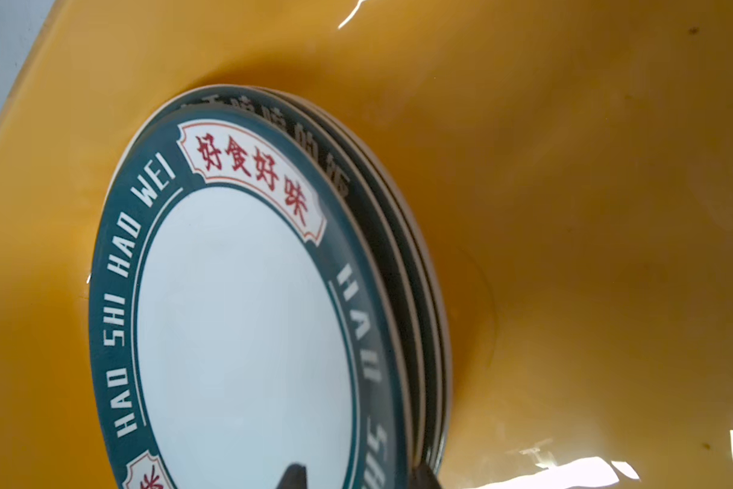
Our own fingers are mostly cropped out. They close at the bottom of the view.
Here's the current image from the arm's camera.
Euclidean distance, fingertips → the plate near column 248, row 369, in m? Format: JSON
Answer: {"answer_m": 0.07}
